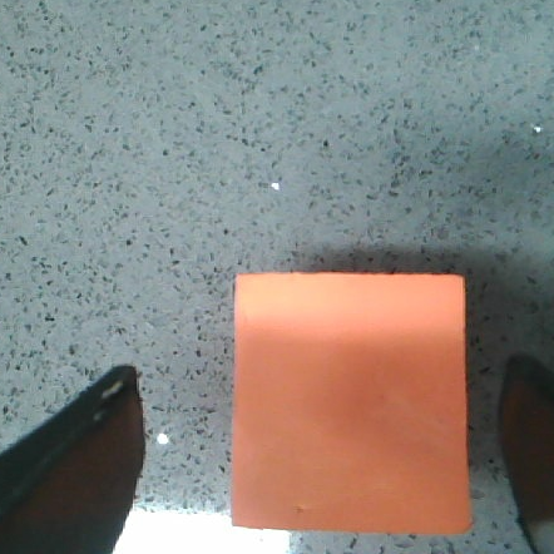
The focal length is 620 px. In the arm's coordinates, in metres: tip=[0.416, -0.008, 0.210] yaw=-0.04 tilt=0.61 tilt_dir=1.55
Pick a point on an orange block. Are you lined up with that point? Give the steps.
Orange block: pixel (350, 399)
Spot straight below the gripper: (336, 405)
Error right in the picture ≈ 0.003 m
Error up in the picture ≈ 0.001 m
Picture right, in the arm's axes = (cos(yaw), sin(yaw)) = (cos(-0.04), sin(-0.04)) = (0.999, -0.040)
Picture up, in the arm's axes = (-sin(yaw), cos(yaw)) = (0.040, 0.999)
Move = error right × picture right + error up × picture up = 0.003 × (0.999, -0.040) + 0.001 × (0.040, 0.999) = (0.003, 0.001) m
New position = tip + move = (0.416, -0.008) + (0.003, 0.001) = (0.419, -0.007) m
Length of the move = √(0.003² + 0.001²) = 0.003 m
Lined up (within 0.02 m)? 0.003 < 0.02, so yes
